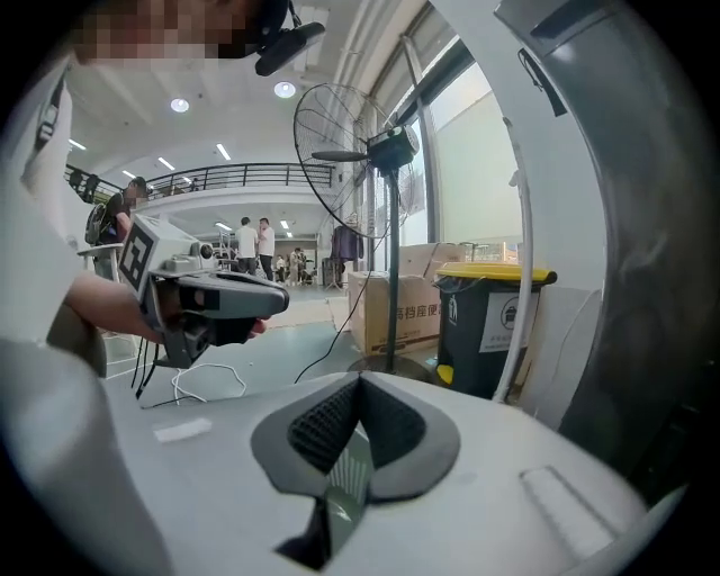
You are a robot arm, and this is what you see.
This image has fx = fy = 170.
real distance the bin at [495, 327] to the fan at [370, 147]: 82.3 centimetres
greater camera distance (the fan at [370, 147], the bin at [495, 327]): The fan
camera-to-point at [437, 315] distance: 103.4 centimetres
